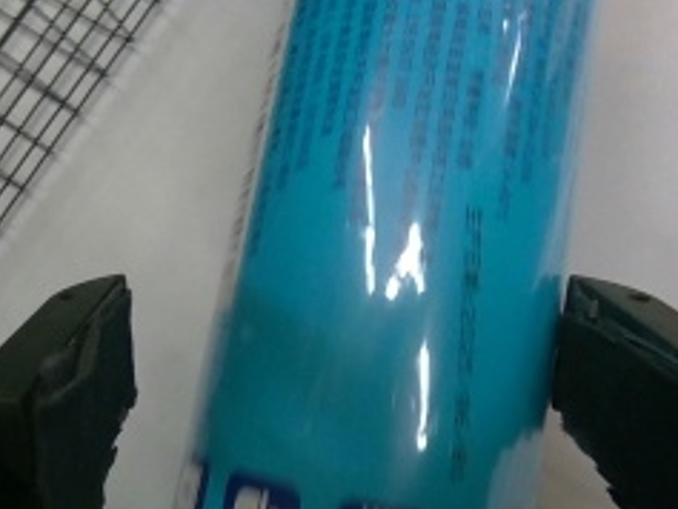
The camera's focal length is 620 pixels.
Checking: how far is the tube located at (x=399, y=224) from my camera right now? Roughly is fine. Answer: 0.09 m.
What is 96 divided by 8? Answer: It is 12.
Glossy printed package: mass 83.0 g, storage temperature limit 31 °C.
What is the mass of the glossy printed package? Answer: The mass of the glossy printed package is 83.0 g.
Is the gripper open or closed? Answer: It is open.
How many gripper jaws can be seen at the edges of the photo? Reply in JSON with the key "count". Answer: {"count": 2}
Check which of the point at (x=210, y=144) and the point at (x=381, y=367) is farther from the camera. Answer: The point at (x=210, y=144).
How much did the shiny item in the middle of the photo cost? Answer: The photo doesn't show a readable price, so I can't tell what it cost.
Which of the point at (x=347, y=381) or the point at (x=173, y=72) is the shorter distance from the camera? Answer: The point at (x=347, y=381).
